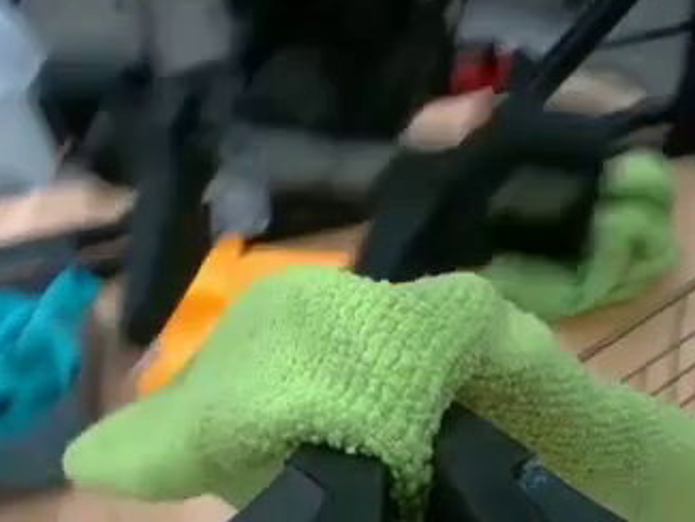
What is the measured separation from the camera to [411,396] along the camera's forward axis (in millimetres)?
86

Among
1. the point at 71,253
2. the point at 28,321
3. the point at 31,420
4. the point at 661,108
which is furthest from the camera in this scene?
the point at 661,108

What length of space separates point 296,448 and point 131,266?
138 mm

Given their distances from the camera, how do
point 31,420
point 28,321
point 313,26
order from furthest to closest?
point 28,321, point 31,420, point 313,26

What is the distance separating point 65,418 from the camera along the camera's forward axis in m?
0.462

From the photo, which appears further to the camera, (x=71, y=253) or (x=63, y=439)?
(x=71, y=253)

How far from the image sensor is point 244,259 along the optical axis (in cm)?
59.1

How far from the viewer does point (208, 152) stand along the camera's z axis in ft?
0.775

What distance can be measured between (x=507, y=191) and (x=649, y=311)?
35.9 centimetres

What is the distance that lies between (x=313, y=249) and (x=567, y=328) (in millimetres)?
232

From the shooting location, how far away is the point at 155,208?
20.9cm

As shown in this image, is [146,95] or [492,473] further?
[146,95]

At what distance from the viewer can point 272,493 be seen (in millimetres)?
68

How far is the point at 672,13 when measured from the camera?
598mm

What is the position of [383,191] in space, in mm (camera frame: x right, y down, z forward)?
(10, -19, 198)

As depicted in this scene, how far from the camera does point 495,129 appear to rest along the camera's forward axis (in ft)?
0.629

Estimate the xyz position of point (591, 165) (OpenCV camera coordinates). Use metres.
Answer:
(0.066, -0.026, 0.192)

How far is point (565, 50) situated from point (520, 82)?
4.2 cm

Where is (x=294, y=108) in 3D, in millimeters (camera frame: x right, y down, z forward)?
(-17, -49, 224)

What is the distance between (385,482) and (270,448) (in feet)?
0.065

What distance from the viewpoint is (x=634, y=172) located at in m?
0.514

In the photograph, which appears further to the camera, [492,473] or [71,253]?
[71,253]

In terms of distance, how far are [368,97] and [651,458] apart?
0.451 feet
